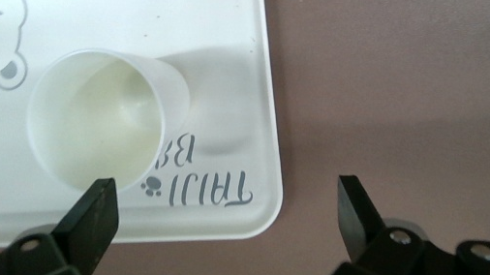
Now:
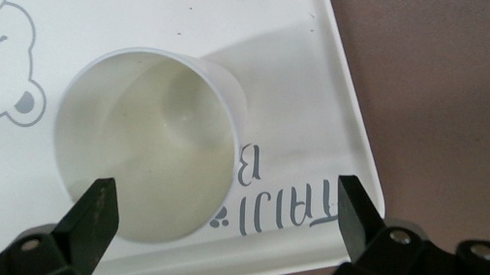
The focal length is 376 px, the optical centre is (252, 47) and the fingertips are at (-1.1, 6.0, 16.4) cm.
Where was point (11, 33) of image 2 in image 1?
[6, 10]
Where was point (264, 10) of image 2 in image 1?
[216, 28]
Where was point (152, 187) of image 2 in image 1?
[100, 154]
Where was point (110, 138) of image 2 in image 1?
[75, 112]
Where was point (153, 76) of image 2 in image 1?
[118, 67]
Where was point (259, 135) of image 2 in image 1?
[195, 127]
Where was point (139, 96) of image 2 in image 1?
[104, 81]
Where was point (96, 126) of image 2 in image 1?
[65, 101]
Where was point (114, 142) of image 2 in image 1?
[77, 116]
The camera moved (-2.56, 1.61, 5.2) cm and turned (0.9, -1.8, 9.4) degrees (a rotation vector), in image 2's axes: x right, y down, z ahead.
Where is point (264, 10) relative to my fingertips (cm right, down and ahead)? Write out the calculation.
Match in image 1: (216, 28)
Lens distortion: small
Corrected for the turn = (216, 28) rotated by (-0.9, 1.8, -9.4) degrees = (226, 39)
Disparity in x = 226 − 264 = -38 px
Pixels from centre = 226 − 252 = -26 px
Depth = (focal length × move right − pixels from centre × move ahead) / disparity = (376 × (-2.56) − (-26) × 5.2) / (-38) = (-962.56 − (-135.2)) / (-38) = -827.36 / (-38) = 21.8 cm
Right of the camera = (x − centre x) × depth / focal length = (264 − 252) × 21.8 / 376 = 0.7 cm
Down from the camera = (y − centre y) × depth / focal length = (10 − 47) × 21.8 / 376 = -2.1 cm
Offset = (right, down, depth) − fingertips = (0.7, -2.1, 21.8) − (-1.1, 6.0, 16.4) = (1.8, -8.1, 5.4) cm
Between the fingers? no
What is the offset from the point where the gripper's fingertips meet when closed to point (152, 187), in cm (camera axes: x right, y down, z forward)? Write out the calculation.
Match in image 1: (100, 154)
Lens distortion: small
Corrected for the turn = (100, 154) rotated by (-0.9, 1.8, -9.4) degrees = (133, 181)
Disparity in x = 133 − 152 = -19 px
Pixels from centre = 133 − 252 = -119 px
Depth = (focal length × move right − pixels from centre × move ahead) / disparity = (376 × (-2.56) − (-119) × 5.2) / (-19) = (-962.56 − (-618.8)) / (-19) = -343.76 / (-19) = 18.1 cm
Right of the camera = (x − centre x) × depth / focal length = (152 − 252) × 18.1 / 376 = -4.8 cm
Down from the camera = (y − centre y) × depth / focal length = (187 − 47) × 18.1 / 376 = 6.7 cm
Offset = (right, down, depth) − fingertips = (-4.8, 6.7, 18.1) − (-1.1, 6.0, 16.4) = (-3.7, 0.7, 1.7) cm
Between the fingers? no
